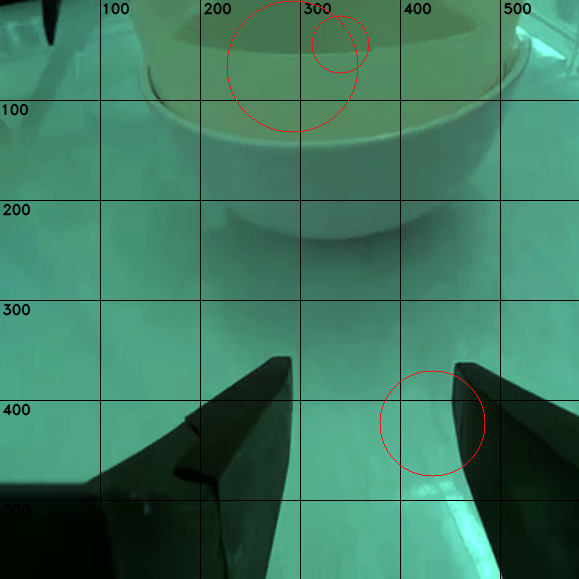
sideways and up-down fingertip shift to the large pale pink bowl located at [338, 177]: Left by 5 millimetres; up by 25 millimetres
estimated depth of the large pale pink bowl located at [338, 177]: 208 millimetres
